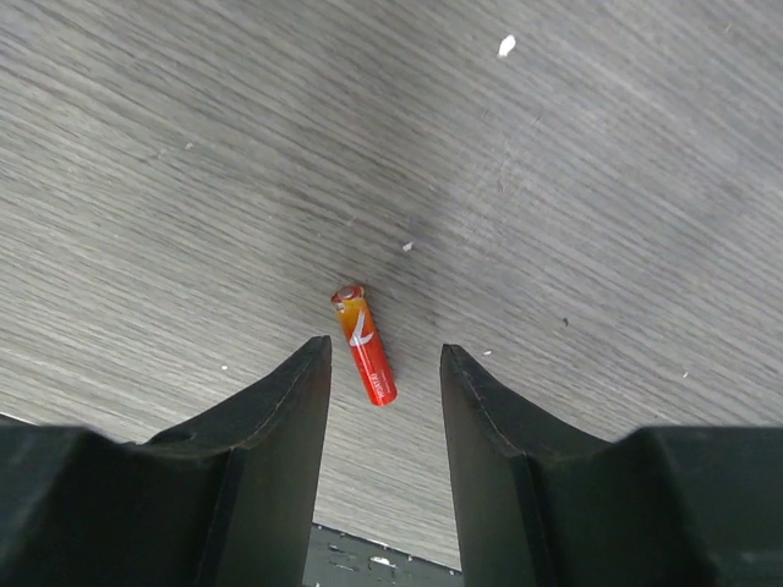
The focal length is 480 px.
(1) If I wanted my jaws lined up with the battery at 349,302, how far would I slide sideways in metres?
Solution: Just about 0.011 meters to the left.
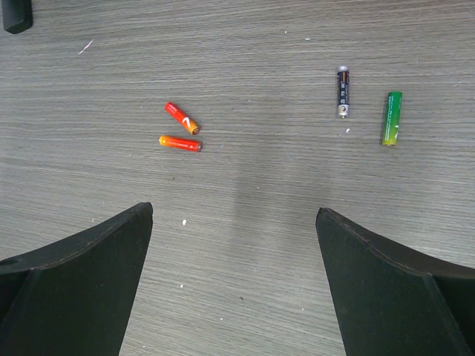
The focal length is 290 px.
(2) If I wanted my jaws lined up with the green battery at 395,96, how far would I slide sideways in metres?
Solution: Just about 0.125 meters to the right.
